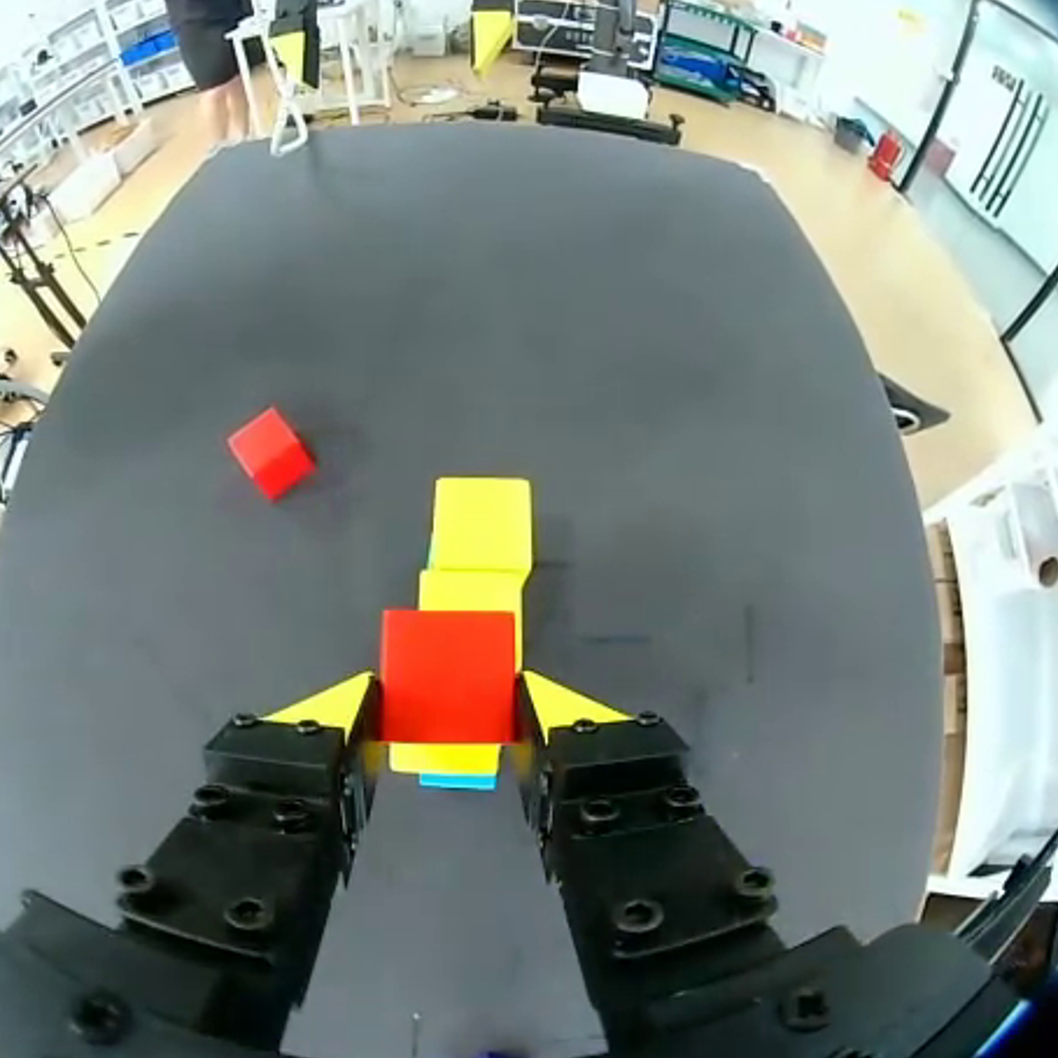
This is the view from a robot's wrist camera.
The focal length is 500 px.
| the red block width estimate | 3.2cm |
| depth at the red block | 10.9cm |
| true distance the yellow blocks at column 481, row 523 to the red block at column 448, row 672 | 6.8cm |
